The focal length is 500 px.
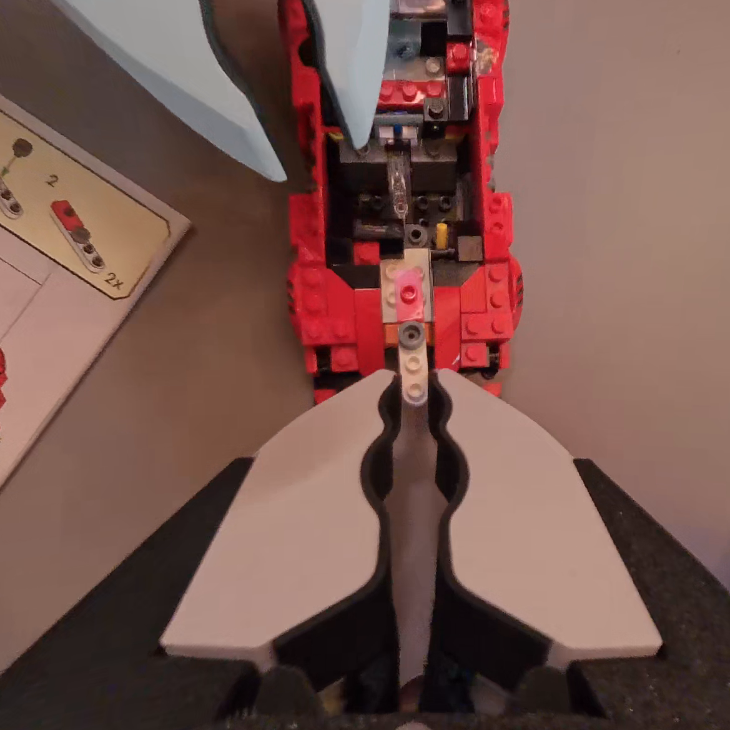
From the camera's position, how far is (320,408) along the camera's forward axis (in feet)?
0.359

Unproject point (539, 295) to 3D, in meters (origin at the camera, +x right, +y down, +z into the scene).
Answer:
(0.064, -0.024, 0.178)

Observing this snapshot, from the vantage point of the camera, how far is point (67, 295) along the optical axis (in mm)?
184

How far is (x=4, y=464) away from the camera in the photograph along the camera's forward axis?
0.177m

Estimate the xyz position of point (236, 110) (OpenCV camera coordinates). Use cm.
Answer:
(-2.8, -5.7, 12.5)

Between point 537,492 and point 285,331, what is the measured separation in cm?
11.8

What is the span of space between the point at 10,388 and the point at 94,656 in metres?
0.145

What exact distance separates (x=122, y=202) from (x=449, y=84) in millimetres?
116

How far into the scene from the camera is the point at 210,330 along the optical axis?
0.594ft

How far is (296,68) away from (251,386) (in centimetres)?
9.9

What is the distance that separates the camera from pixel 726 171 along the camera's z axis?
0.593 feet

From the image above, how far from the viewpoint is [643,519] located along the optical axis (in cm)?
7.4

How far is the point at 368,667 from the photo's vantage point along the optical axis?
6.44 inches

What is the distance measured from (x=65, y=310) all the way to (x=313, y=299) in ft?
0.290

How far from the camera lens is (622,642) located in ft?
0.188

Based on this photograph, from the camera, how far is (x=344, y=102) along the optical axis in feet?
0.424

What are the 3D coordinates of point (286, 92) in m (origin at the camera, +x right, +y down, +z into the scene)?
(-0.025, -0.094, 0.191)
